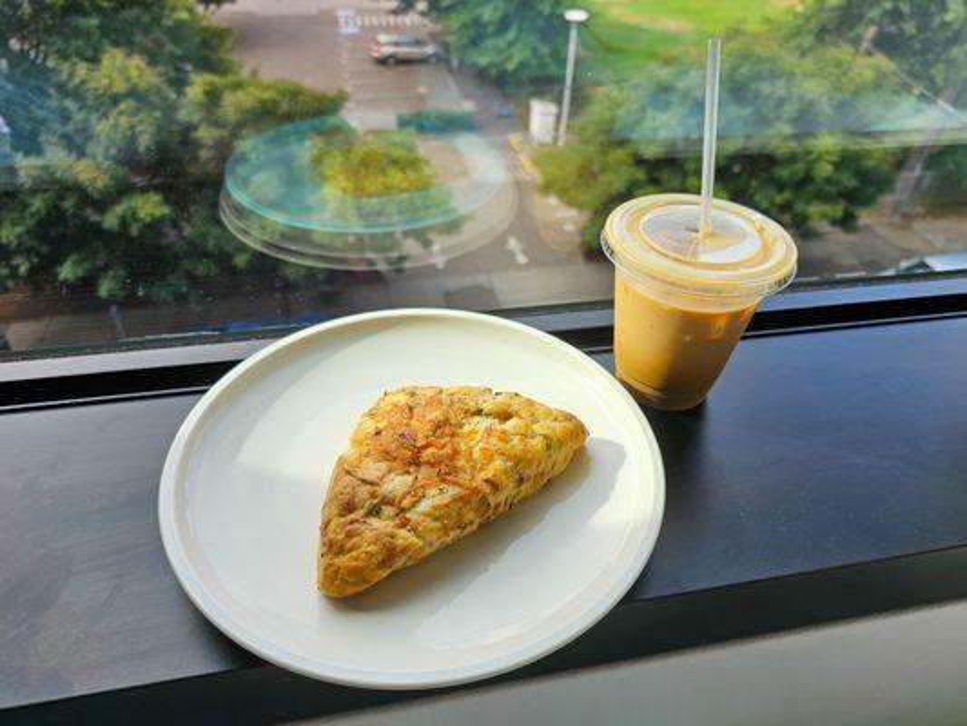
Operator: To grasp the clear plastic cup, what opening width is needed?
Robot: 0.106 m
Operator: Could you tell me the width of the white ceramic plate?
Robot: 0.227 m
Operator: So how far is the triangular scone at pixel [434, 476] from the clear plastic cup at pixel [688, 291]?
Robot: 0.149 m
Operator: How long is the plastic cup lid, measured along its longest visible side?
Robot: 0.094 m
